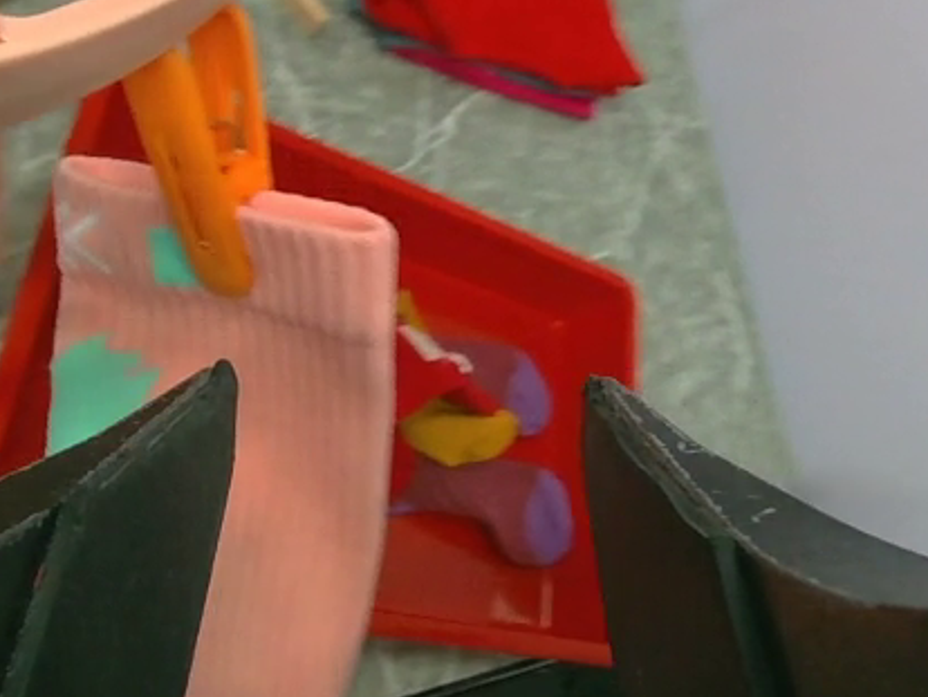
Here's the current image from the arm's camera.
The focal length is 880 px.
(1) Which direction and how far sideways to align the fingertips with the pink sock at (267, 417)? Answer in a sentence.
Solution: For the fingers to line up with the pink sock at (267, 417), the hand should shift 37 mm to the left.
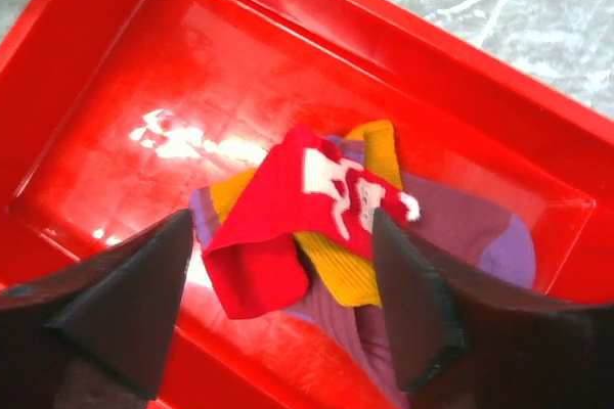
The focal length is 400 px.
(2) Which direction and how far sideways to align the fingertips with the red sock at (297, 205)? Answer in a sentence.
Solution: For the fingers to line up with the red sock at (297, 205), the hand should shift 7 mm to the right.
